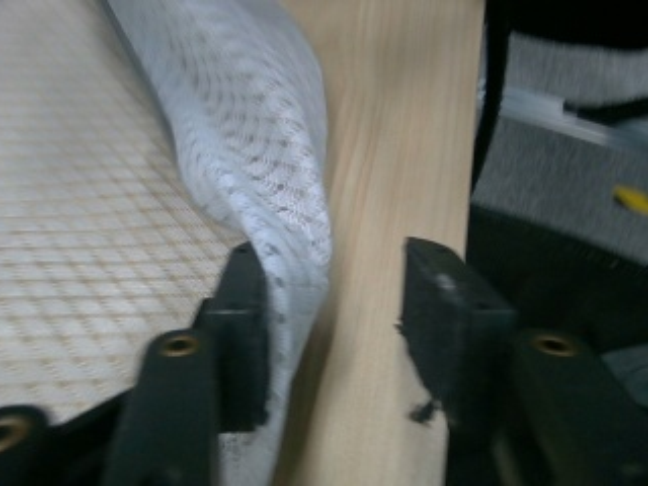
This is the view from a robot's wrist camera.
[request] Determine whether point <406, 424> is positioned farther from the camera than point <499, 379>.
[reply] yes
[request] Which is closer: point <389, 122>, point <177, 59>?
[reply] point <177, 59>
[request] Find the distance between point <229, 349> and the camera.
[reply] Somewhere near 7.2 cm.
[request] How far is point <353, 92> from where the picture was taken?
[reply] 16.8 cm from the camera.
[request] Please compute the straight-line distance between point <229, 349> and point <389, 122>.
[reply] Around 11.9 cm, point to point.
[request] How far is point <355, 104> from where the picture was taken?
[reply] Approximately 16.6 cm.
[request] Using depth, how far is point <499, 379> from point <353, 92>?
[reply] Straight line: 12.4 cm.
